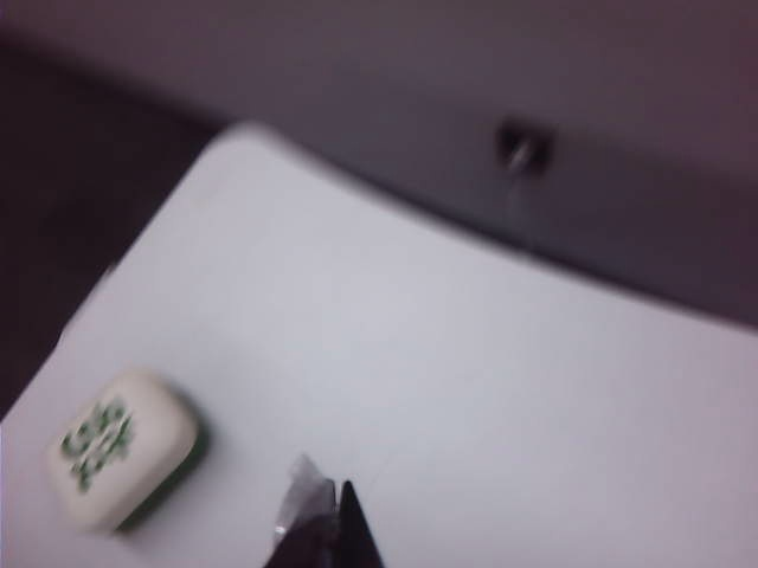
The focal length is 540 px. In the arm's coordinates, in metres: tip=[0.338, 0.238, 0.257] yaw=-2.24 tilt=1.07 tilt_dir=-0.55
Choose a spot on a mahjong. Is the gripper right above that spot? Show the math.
Mahjong: pixel (119, 447)
Where the gripper would land: (475, 560)
Offset right in the image ≈ -0.248 m
Offset up in the image ≈ 0.067 m
Image right, in the arm's axes = (cos(yaw), sin(yaw)) = (cos(-2.24), sin(-2.24)) = (-0.620, -0.784)
Image up, in the arm's axes = (-sin(yaw), cos(yaw)) = (0.784, -0.620)
Move = offset right × image right + offset up × image up = -0.248 × (-0.620, -0.784) + 0.067 × (0.784, -0.620) = (0.206, 0.153) m
New position = tip + move = (0.338, 0.238) + (0.206, 0.153) = (0.544, 0.391) m
Length of the move = √(0.206² + 0.153²) = 0.257 m
Lined up (within 0.02 m)? 0.257 ≥ 0.02, so no
